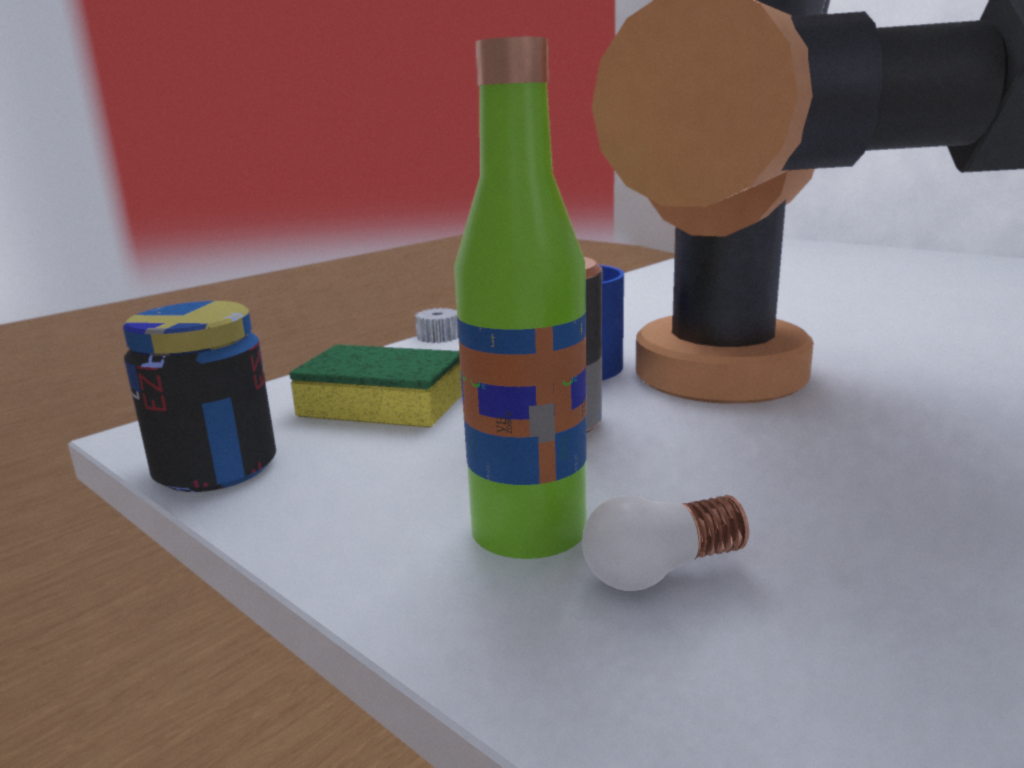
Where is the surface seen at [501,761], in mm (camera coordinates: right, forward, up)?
(-4, 253, -127)

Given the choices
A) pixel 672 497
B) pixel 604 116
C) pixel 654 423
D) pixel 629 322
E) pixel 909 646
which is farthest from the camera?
pixel 629 322

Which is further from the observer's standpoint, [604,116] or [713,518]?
[604,116]

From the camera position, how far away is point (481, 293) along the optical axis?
0.33 metres

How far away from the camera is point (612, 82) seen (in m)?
0.38

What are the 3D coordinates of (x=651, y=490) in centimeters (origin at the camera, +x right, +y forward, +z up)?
(7.8, 42.4, -6.0)

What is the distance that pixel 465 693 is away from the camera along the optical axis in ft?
0.92

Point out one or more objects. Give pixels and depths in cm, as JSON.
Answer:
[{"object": "gear", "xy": [437, 325], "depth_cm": 70.3}, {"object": "bottle", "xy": [521, 321], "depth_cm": 32.4}]

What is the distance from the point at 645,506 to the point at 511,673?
3.54 inches

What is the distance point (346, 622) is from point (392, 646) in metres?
0.03

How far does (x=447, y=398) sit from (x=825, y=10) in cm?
35.6

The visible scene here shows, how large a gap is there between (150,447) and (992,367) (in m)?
0.61

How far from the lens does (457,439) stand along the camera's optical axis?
500mm

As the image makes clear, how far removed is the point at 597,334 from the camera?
482 mm

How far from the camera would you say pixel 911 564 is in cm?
34.8

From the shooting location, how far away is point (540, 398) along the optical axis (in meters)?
0.34

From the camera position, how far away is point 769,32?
33.8 cm

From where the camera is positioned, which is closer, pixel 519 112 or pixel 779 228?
pixel 519 112
